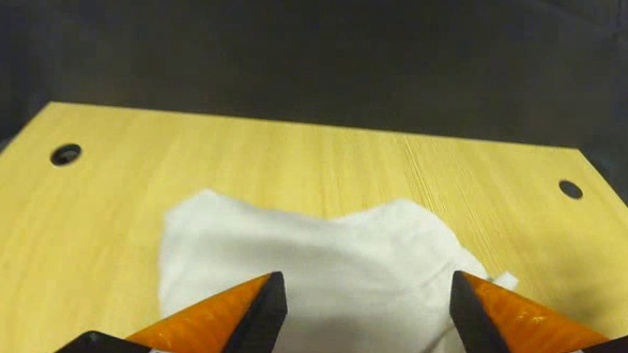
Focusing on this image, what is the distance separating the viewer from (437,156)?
0.445 metres

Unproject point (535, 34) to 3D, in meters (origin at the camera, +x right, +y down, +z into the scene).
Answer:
(0.266, -0.193, 0.318)

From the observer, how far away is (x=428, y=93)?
0.412 m

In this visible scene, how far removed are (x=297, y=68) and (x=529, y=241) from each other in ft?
1.183

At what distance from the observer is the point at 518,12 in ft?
0.972

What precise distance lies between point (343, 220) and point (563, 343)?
0.850 ft

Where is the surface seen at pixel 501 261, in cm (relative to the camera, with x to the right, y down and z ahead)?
(19.1, 10.7, 31.1)

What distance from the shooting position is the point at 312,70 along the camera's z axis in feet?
1.284

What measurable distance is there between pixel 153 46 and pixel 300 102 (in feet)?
0.687

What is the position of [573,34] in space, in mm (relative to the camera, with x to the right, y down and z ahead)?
(326, -200, 306)

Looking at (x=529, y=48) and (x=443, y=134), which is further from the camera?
(x=443, y=134)

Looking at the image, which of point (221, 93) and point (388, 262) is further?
point (221, 93)

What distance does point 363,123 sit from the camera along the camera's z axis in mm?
462

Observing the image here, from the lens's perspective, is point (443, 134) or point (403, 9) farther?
point (443, 134)

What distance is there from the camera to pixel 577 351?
0.200 ft

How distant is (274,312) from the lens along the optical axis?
14.2 centimetres

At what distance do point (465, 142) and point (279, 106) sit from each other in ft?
0.931

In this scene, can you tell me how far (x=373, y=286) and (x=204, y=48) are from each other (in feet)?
1.120

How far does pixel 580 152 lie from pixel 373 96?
1.440 feet

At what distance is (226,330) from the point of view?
10.6 cm

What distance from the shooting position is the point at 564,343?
0.072m
